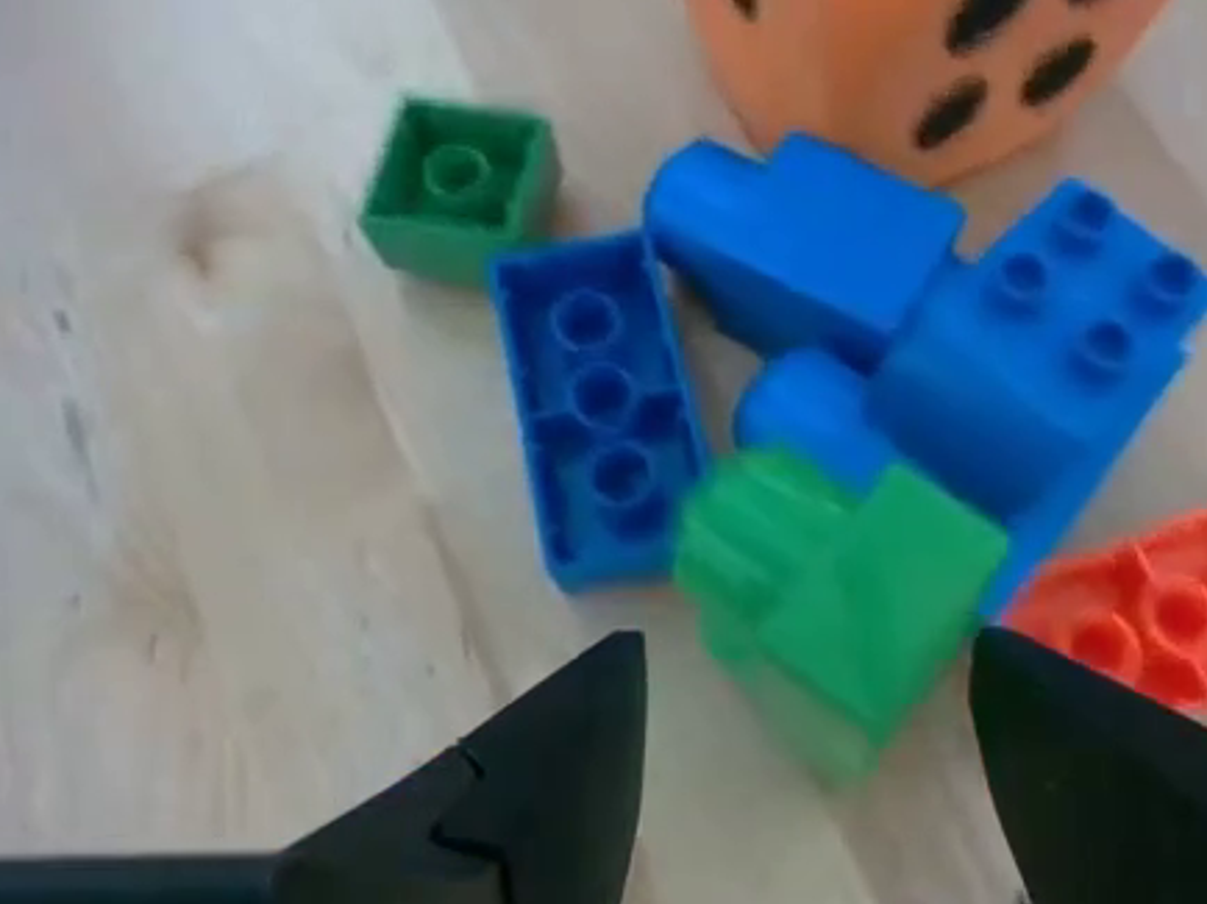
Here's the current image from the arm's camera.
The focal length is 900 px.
With y pointing up, when moving the mouse from the small green block at (457, 182) to the flat orange-red block at (1202, 593), is the vertical offset positive or negative? Answer: negative
To get the flat orange-red block at (1202, 593) more centred, should the arm rotate the camera a bit left? Answer: no
From the camera's view, does putting your hand on the right side of the flat blue block at (588, 410) and pushing move the flat blue block at (588, 410) toward the flat orange-red block at (1202, 593)? Answer: no
